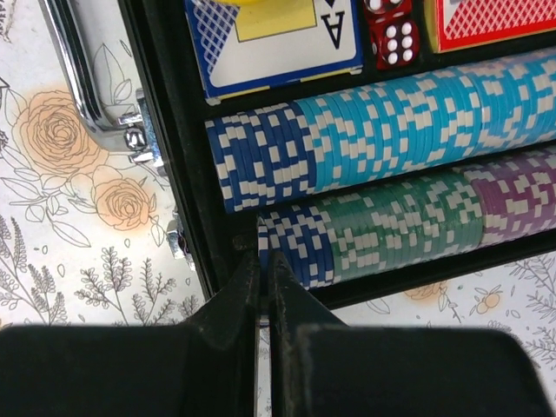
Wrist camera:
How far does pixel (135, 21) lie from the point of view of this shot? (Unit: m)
approximately 0.127 m
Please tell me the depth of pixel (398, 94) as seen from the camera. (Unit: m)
approximately 0.147 m
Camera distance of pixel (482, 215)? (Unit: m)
approximately 0.161 m
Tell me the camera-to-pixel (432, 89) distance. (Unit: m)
approximately 0.147 m
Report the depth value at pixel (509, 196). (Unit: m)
approximately 0.161 m
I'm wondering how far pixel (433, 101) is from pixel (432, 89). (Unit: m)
approximately 0.006 m
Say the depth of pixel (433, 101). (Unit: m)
approximately 0.145 m
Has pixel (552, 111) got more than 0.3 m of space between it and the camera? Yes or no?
no
